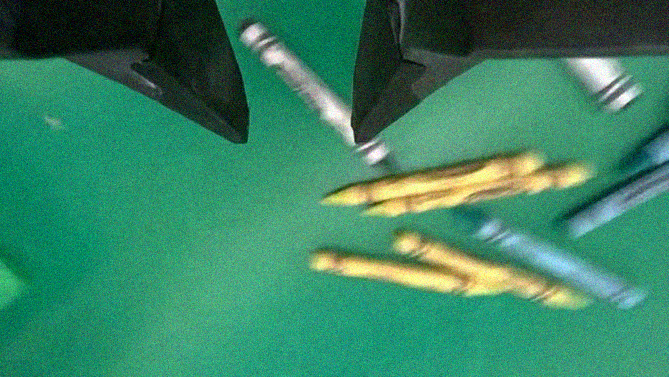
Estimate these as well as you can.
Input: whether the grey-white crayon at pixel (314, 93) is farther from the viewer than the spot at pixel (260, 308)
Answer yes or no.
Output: No.
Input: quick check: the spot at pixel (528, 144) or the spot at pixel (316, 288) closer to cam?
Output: spot at pixel (528, 144)
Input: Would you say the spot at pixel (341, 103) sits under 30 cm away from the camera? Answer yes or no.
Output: Yes.
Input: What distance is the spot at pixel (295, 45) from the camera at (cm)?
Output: 15.3
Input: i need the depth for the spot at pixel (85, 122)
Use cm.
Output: 18.2
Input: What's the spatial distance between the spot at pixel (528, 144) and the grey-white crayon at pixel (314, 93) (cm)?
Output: 9.7
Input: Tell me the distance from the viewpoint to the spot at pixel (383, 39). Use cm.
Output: 6.8
